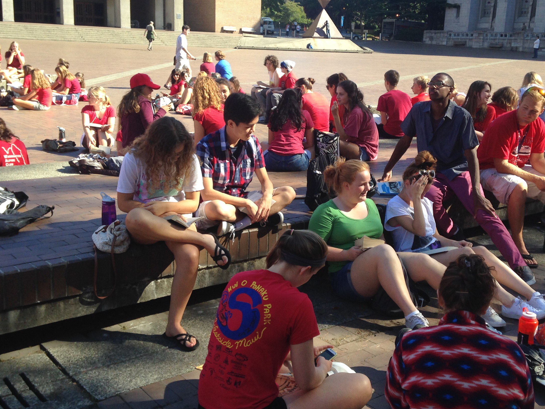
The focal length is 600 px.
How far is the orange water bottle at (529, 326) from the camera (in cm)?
405.5
